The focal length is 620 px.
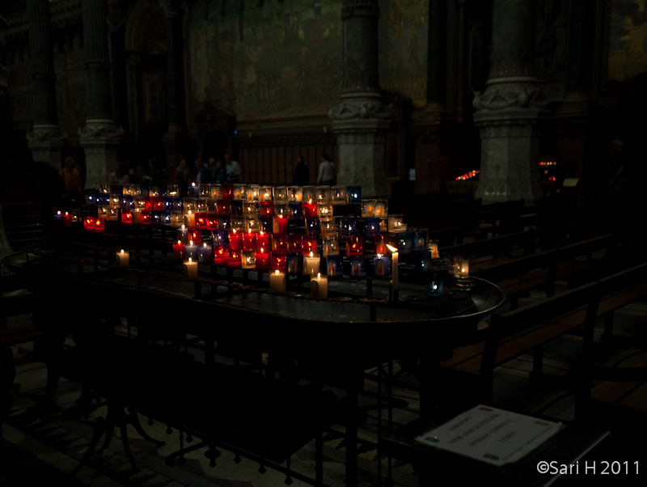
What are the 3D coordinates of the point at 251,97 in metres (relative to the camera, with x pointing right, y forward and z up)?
(-2.46, 21.25, 5.01)

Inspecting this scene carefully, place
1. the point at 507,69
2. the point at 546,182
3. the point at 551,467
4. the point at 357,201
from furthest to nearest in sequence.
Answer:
1. the point at 546,182
2. the point at 507,69
3. the point at 357,201
4. the point at 551,467

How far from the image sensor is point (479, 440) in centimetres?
164

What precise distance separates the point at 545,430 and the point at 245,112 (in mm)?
20770

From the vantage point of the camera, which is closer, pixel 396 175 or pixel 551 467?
pixel 551 467

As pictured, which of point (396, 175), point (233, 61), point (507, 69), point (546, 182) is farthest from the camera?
point (233, 61)

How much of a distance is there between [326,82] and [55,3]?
1472cm

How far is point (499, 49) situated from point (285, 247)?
7.97 metres

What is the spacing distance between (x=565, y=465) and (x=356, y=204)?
3260 mm

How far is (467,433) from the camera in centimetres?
168

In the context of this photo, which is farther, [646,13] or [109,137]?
[109,137]

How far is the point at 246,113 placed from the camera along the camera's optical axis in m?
21.5

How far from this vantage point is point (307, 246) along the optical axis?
336cm

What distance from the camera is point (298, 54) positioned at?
1991 cm

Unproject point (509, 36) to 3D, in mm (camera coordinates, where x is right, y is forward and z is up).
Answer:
(2979, 9938, 3316)

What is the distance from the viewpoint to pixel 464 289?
3.16 meters

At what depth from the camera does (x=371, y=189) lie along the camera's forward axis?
11383mm

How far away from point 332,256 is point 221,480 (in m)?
1.31

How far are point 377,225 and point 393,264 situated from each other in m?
0.97

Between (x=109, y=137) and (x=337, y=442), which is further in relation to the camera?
(x=109, y=137)

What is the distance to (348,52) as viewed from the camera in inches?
433

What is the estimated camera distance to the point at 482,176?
10.7m

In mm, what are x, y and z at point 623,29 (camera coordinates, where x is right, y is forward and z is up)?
(6982, 14391, 4971)
